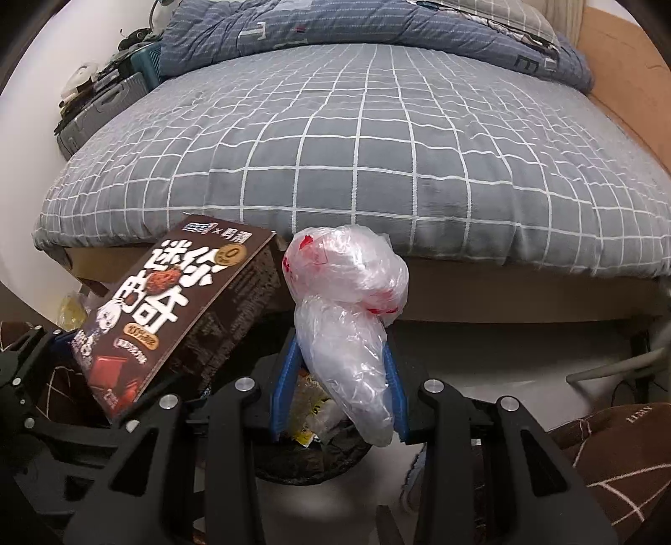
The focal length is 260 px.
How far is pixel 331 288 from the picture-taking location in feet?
0.35

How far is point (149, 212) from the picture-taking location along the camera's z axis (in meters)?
0.23

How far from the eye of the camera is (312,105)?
0.901 ft

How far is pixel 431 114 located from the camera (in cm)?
24.2

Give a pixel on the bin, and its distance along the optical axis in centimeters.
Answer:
[310,461], 33.6 centimeters

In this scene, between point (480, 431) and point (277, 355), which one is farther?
point (277, 355)

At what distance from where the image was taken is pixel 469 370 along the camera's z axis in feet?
1.82

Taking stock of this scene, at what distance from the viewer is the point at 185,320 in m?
0.11

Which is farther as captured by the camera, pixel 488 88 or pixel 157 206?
pixel 488 88

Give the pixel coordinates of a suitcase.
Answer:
(97, 109)

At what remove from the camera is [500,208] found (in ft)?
0.61

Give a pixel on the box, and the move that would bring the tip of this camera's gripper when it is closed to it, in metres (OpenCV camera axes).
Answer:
[168,319], offset (-0.090, -0.013, -0.019)

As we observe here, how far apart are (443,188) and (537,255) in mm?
117

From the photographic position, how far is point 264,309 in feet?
0.53

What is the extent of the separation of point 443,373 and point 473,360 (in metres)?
0.09

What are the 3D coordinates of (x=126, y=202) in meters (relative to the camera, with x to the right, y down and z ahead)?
(-0.272, -0.090, 0.233)

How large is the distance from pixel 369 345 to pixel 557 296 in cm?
36.7

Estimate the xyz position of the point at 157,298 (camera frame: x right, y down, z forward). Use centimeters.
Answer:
(-10.4, 1.4, 11.9)

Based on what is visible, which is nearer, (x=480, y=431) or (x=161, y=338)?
(x=480, y=431)

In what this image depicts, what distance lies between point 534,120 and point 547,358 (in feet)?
2.04
